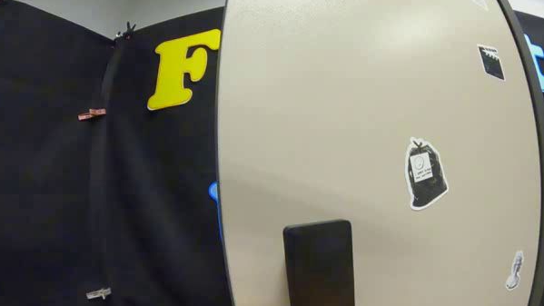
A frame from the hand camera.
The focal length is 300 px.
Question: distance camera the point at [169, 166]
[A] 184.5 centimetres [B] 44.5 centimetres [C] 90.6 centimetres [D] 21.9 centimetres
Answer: C

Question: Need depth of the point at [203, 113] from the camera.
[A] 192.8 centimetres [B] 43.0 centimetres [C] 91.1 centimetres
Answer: C

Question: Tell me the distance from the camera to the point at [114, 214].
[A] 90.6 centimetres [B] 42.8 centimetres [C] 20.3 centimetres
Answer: A

